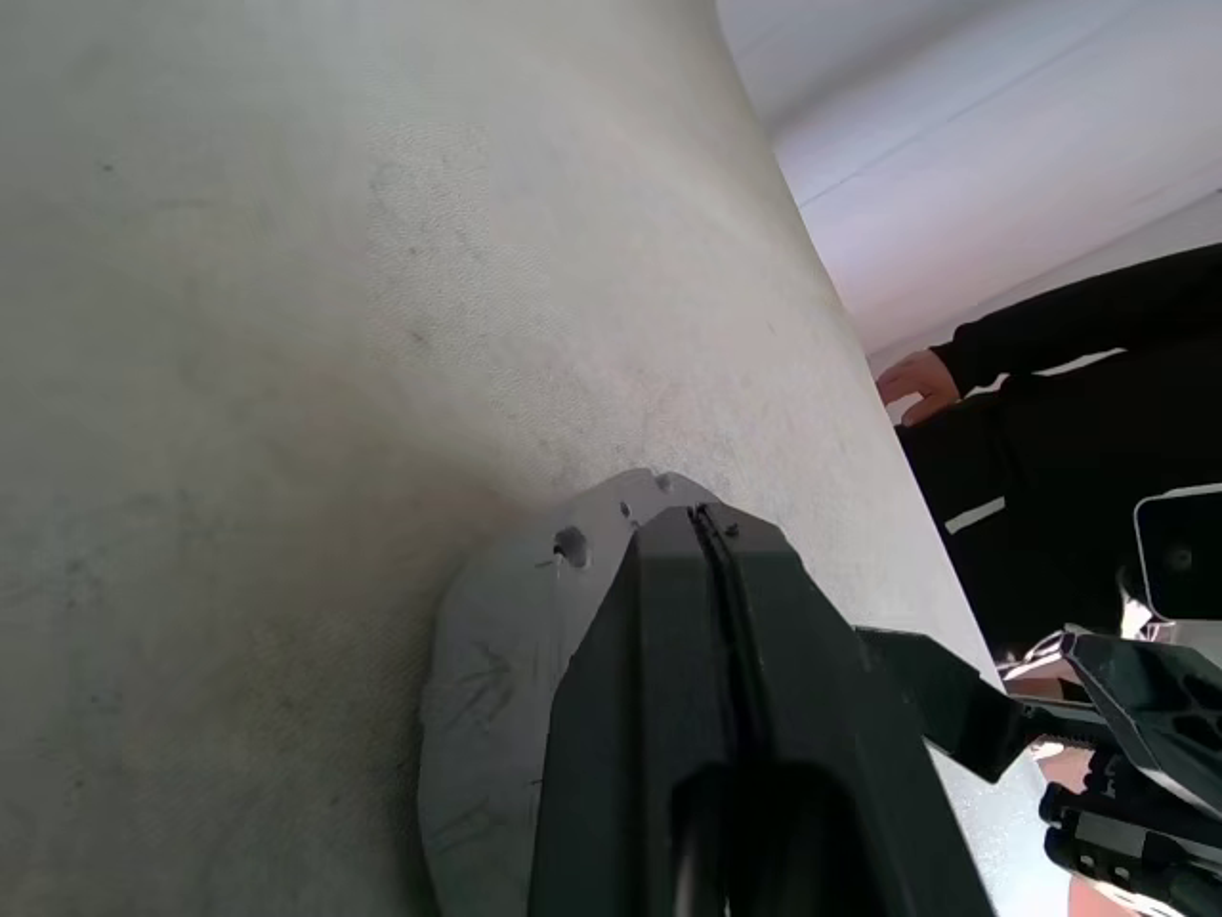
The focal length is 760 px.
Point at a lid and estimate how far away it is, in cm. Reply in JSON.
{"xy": [501, 660], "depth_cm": 11.3}
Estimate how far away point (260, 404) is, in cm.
11.5
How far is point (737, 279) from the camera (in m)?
0.369
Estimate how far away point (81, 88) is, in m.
0.113
